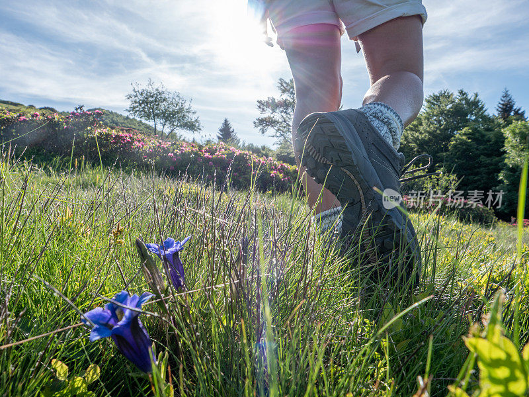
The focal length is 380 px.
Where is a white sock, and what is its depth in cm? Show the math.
Pixel: (385, 122)
Opposite edges: (369, 103), (400, 145)
Size in the image = √((400 − 369)² + (145 − 103)²) = 52 px
Actual size ≈ 7.4 cm
Distance from the camera = focal length × actual size / size in the image = 380 × 7.4 / 52 = 54.1 cm
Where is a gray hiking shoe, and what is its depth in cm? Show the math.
Pixel: (358, 183)
Opposite edges: (322, 113), (410, 276)
Size in the image = √((410 − 322)² + (276 − 113)²) = 185 px
Actual size ≈ 23.2 cm
Distance from the camera = focal length × actual size / size in the image = 380 × 23.2 / 185 = 47.7 cm
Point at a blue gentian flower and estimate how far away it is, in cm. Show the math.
Pixel: (123, 328)
Opposite edges: (107, 303), (151, 370)
Size in the image = √((151 − 107)² + (370 − 303)²) = 80 px
Actual size ≈ 5.6 cm
Distance from the camera = focal length × actual size / size in the image = 380 × 5.6 / 80 = 26.6 cm
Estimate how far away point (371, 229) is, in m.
0.446
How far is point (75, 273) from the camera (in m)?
0.359
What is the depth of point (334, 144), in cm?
46.9
